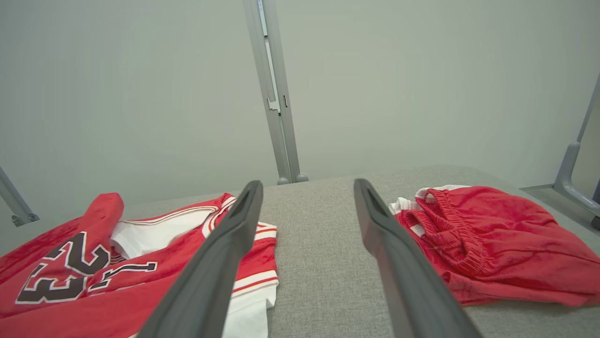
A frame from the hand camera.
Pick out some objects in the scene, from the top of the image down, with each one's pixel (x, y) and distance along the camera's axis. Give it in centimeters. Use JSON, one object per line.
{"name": "red sports jersey", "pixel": [487, 244], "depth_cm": 21.6}
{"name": "red sports jersey", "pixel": [95, 273], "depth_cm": 25.8}

